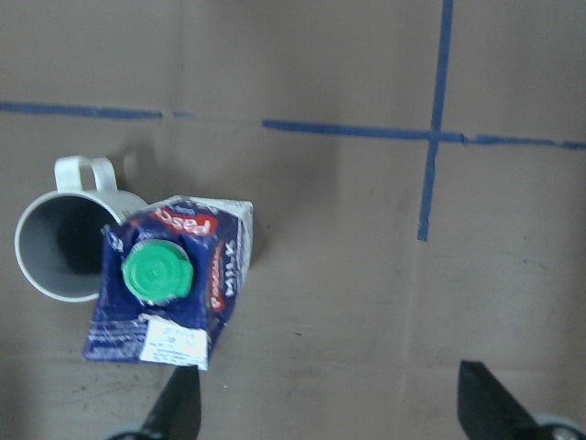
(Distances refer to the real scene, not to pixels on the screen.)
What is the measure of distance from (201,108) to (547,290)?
39.2 centimetres

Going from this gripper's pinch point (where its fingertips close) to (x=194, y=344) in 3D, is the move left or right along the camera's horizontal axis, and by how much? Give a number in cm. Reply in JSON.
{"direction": "left", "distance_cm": 6.5}

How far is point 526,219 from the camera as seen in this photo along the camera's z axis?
0.427m

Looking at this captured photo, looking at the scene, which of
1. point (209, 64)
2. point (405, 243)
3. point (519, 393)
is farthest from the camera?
point (519, 393)

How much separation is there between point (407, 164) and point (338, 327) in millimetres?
177

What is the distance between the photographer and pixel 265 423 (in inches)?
17.33

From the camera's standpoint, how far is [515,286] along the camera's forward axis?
43.5 cm

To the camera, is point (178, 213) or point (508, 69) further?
point (508, 69)

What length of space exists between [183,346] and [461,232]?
307mm

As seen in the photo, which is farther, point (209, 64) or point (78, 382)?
point (78, 382)

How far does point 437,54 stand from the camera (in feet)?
1.318

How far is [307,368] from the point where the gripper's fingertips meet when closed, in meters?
0.289

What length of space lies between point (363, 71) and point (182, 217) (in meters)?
0.247

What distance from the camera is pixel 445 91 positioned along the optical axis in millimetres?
407

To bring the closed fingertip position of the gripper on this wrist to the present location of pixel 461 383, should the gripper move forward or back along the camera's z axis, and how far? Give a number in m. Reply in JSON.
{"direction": "back", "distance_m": 0.019}

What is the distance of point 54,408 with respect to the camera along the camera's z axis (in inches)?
16.79

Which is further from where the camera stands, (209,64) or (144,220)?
(209,64)

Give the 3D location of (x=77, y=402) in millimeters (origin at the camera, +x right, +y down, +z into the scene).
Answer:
(-219, 183, 427)

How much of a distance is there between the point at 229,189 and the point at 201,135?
0.056m

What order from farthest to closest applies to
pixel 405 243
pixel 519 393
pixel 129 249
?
pixel 519 393, pixel 405 243, pixel 129 249

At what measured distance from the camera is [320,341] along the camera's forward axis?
0.432 meters

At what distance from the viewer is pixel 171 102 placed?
39.4 cm

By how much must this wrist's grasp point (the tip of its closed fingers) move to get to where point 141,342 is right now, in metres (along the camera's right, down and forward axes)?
(-0.093, 0.006, 0.063)

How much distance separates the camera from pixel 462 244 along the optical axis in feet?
1.400

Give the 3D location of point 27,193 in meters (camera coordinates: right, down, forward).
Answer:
(-0.251, -0.026, 0.398)

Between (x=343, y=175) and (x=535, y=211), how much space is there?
198mm

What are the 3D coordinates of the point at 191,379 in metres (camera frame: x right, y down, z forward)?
(-0.033, 0.050, 0.136)
